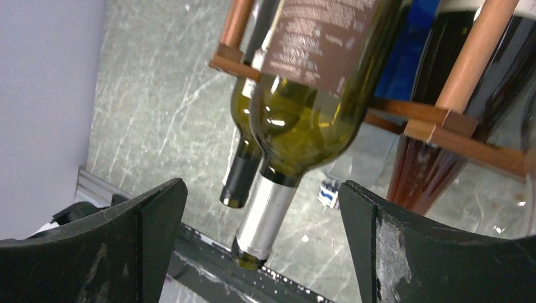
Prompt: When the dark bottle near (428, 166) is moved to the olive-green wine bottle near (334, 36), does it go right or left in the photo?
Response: left

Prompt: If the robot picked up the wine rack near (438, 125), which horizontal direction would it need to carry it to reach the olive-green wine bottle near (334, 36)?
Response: left

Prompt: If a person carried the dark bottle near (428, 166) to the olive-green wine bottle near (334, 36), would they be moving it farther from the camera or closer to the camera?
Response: closer

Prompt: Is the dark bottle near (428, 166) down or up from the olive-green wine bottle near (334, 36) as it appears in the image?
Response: down

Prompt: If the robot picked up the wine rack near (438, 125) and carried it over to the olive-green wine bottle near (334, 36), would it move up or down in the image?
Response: up

